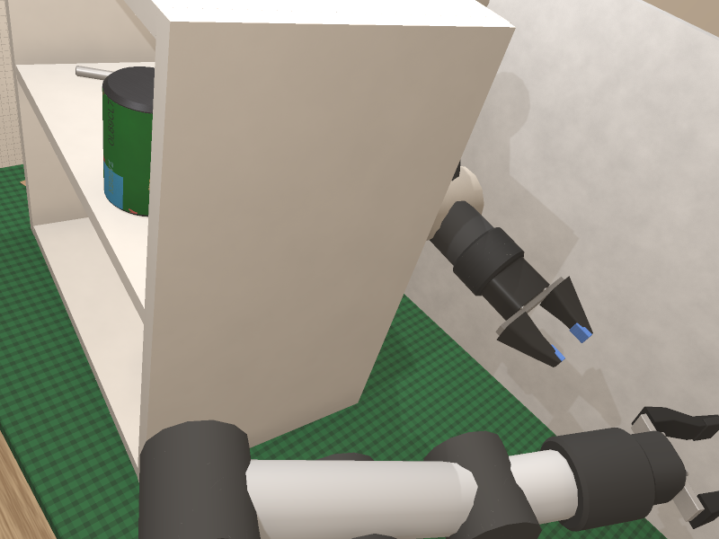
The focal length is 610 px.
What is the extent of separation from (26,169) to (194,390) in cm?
42.1

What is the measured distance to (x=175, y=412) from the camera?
0.550 meters

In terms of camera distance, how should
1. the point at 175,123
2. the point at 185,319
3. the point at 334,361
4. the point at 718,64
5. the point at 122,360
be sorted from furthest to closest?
the point at 718,64 > the point at 122,360 > the point at 334,361 > the point at 185,319 > the point at 175,123

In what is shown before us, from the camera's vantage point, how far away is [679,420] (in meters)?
0.537

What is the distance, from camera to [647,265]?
0.974 m

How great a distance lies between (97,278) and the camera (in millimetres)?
782

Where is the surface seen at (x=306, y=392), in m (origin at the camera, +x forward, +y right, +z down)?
(0.667, -0.057, 0.134)

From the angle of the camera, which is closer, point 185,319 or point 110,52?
point 185,319

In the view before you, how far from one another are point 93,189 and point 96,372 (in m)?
0.231

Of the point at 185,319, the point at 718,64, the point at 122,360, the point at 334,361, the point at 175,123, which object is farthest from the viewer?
the point at 718,64

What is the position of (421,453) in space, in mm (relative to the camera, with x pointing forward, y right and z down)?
(733, 75, 220)

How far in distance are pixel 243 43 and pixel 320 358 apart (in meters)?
0.366

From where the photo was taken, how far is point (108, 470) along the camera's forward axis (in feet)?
2.037

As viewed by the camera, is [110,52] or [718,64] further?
[718,64]

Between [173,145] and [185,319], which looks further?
[185,319]

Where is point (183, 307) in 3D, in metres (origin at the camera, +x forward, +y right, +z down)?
(0.462, -0.133, 0.029)

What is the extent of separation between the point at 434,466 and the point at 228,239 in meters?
0.225

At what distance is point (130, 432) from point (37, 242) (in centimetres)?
34.2

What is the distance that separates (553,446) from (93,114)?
1.820 ft

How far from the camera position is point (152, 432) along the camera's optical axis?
0.550 m

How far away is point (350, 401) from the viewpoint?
0.746 m

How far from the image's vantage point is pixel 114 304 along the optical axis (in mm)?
759

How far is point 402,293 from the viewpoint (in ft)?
2.095
